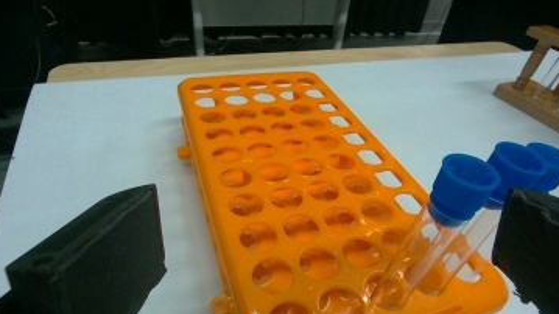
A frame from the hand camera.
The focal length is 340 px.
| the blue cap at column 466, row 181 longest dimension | 2.2 cm |
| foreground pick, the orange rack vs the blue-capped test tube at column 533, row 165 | the blue-capped test tube |
